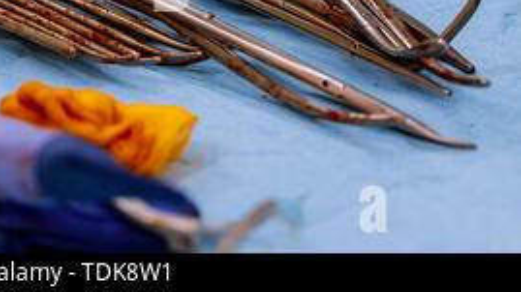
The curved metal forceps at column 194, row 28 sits 635mm from the camera.
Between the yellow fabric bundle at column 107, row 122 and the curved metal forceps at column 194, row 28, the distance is 87mm.
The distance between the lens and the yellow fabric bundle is 561mm.
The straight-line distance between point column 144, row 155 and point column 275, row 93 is 71mm.
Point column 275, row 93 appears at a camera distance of 603mm.
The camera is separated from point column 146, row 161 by 553mm.
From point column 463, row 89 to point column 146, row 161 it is 138mm.
